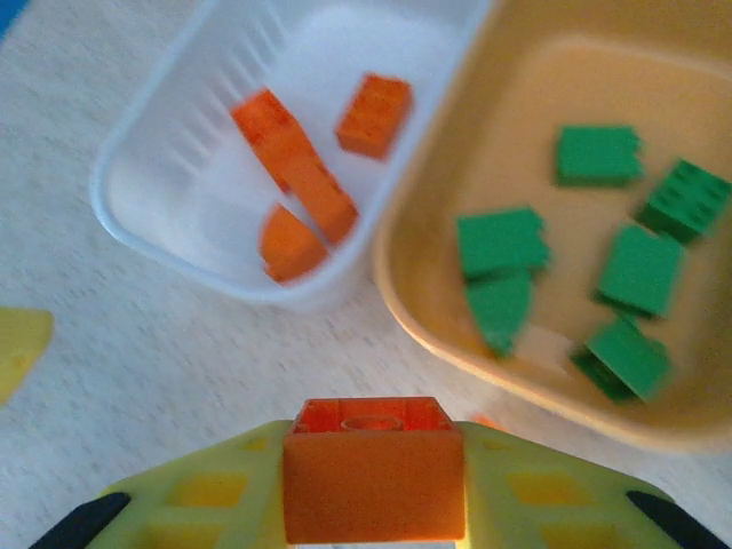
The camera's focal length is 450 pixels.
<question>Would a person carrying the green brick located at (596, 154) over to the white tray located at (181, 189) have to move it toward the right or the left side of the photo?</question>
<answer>Left.</answer>
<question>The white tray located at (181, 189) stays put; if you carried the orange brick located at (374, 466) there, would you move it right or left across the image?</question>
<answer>Left.</answer>
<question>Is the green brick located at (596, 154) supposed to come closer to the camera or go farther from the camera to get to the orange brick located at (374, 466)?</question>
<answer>Closer.</answer>
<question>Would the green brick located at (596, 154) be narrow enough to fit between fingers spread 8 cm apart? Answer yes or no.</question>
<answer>Yes.</answer>
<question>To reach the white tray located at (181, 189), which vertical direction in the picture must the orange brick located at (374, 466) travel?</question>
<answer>Up.</answer>
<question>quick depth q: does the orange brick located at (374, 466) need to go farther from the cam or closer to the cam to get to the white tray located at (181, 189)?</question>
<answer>Farther.</answer>
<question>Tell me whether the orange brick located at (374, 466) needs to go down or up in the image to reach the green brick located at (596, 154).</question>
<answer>Up.</answer>
